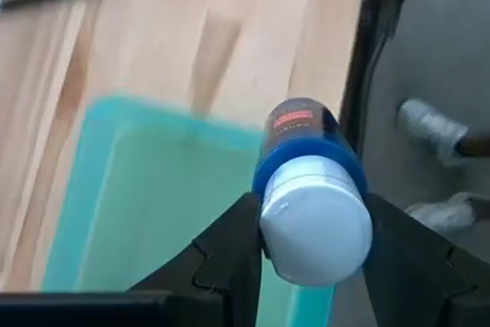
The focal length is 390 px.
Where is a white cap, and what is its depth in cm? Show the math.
Location: (315, 218)
Edge pixels: (293, 159), (335, 283)
Apparent size = √((335 − 293)² + (283 − 159)²) = 131 px
Real size ≈ 3.2 cm
Depth = focal length × real size ÷ apparent size = 390 × 3.2 ÷ 131 = 9.5 cm
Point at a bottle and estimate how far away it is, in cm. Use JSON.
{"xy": [310, 185], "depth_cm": 8.8}
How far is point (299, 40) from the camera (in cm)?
35.1
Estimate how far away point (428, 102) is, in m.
1.32
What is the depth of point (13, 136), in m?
0.30
